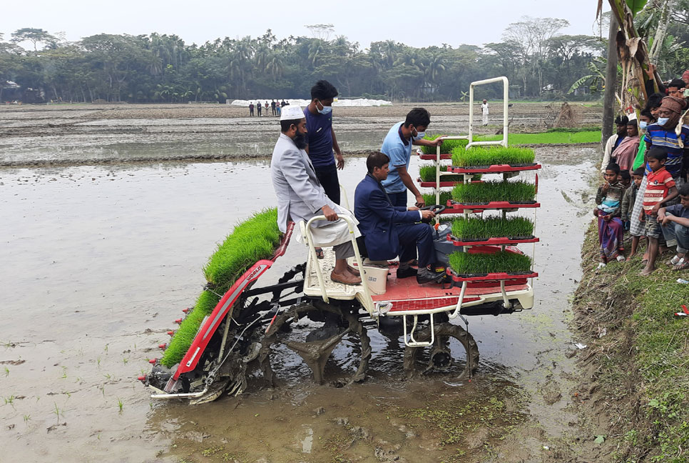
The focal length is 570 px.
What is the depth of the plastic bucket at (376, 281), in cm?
535.2
